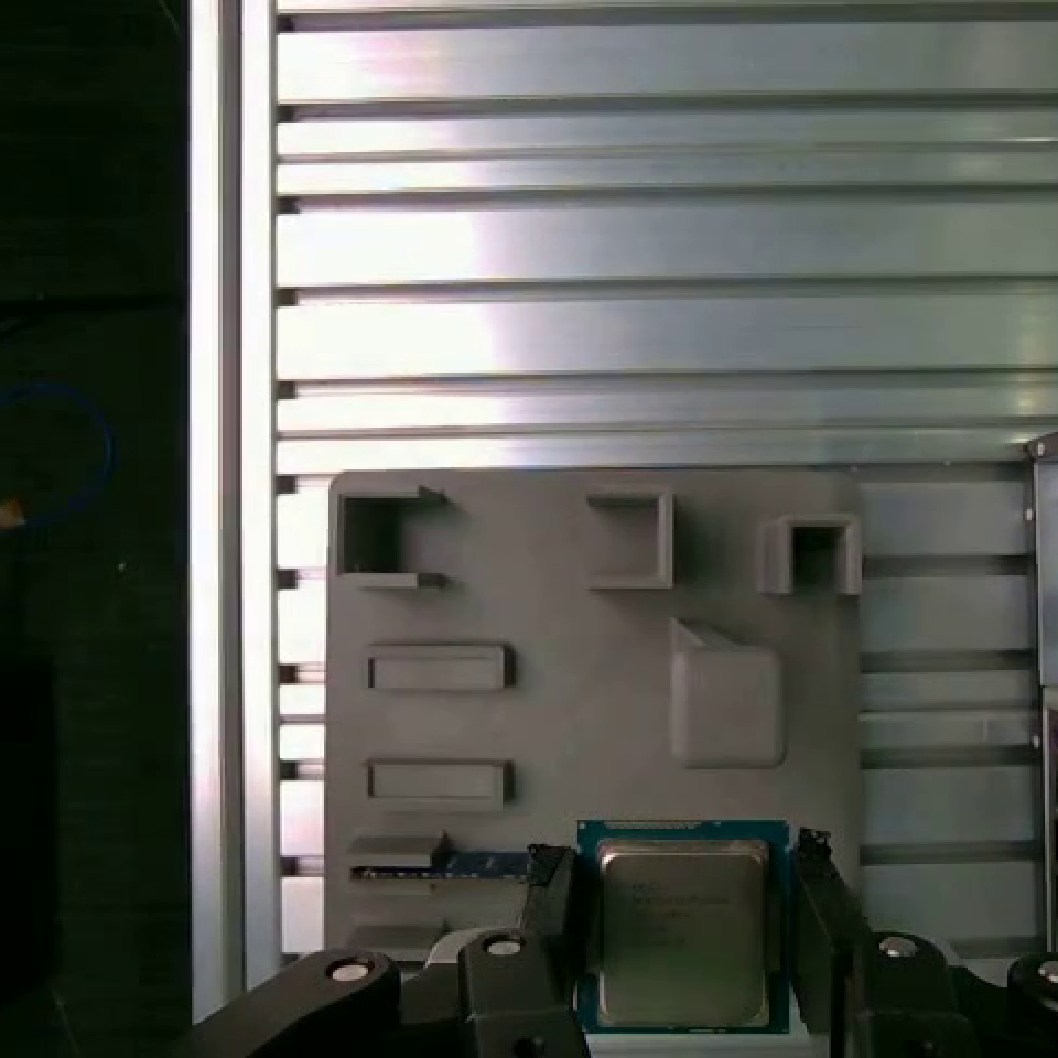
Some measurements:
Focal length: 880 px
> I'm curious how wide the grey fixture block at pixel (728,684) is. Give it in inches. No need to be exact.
Roughly 1 inch.
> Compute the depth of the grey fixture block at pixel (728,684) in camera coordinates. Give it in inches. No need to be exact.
About 9 inches from the camera.
